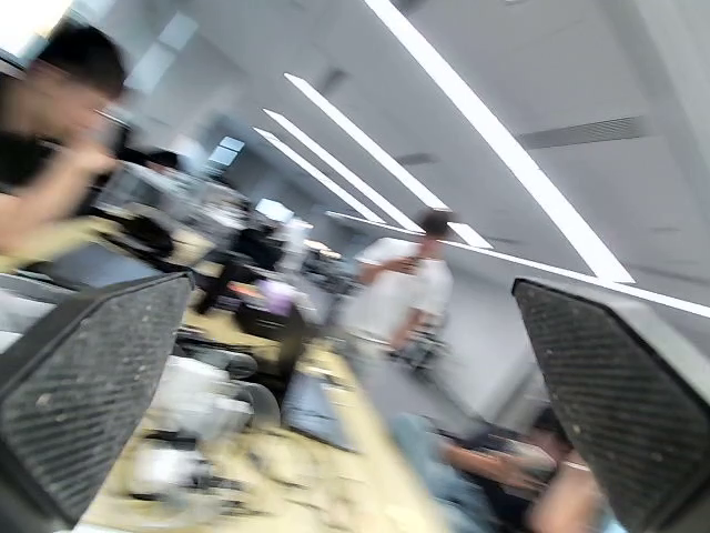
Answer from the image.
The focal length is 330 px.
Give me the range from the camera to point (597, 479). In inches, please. 2.4 in
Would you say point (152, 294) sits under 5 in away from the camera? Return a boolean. True
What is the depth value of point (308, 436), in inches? 31.8 in
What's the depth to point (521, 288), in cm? 8.9 cm
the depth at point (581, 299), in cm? 6.6 cm
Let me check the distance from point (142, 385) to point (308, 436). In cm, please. 82.1 cm
